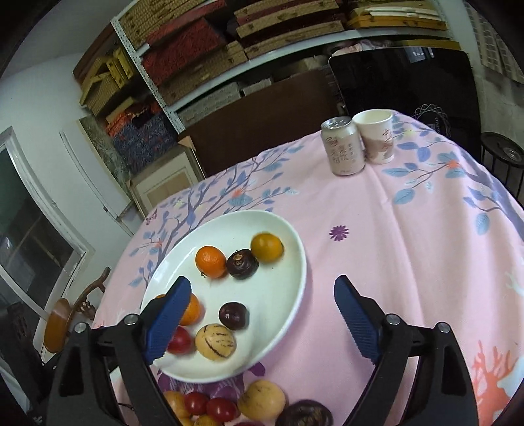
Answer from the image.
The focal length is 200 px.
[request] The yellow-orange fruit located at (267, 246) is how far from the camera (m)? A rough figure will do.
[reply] 0.24 meters
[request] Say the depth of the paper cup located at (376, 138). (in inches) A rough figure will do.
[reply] 11 inches
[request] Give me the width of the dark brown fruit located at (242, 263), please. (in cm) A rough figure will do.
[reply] 4 centimeters
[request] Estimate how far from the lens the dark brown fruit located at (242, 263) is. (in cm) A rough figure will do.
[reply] 24 centimeters
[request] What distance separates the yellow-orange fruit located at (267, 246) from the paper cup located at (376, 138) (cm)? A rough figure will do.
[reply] 24 centimeters
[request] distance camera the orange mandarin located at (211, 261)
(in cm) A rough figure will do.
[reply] 25 centimeters
